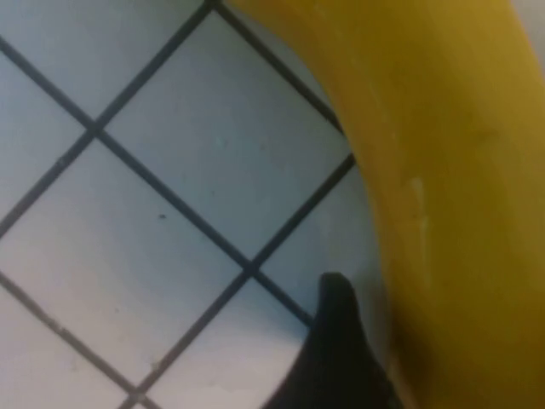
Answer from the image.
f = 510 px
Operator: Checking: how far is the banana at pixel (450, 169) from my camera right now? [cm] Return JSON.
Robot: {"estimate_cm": 8.7}
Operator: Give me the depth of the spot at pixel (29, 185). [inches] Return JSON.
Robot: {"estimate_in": 4.5}
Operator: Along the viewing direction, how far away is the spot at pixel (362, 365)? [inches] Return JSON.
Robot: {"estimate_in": 3.0}
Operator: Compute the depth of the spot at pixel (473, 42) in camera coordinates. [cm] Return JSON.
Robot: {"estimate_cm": 8.5}
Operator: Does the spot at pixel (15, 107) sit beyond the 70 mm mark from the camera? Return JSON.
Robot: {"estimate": true}
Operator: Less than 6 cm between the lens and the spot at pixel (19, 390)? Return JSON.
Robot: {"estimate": false}
